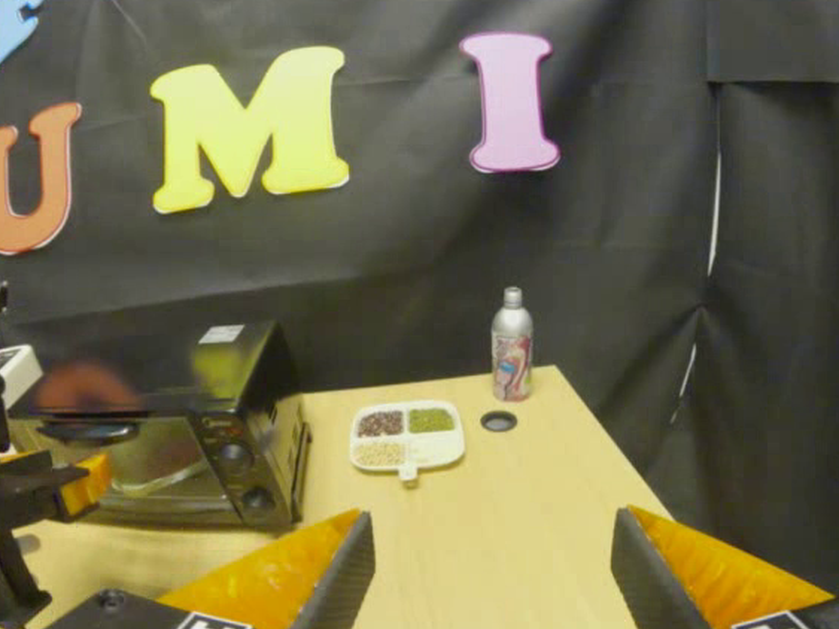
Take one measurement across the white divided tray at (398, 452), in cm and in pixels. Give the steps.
Real size ≈ 16.1 cm
Edges: (349, 442), (464, 442)
Apparent size = 464 - 349 = 115 px
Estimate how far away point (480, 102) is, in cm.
75.5
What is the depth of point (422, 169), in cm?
78.1
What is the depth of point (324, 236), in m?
0.780
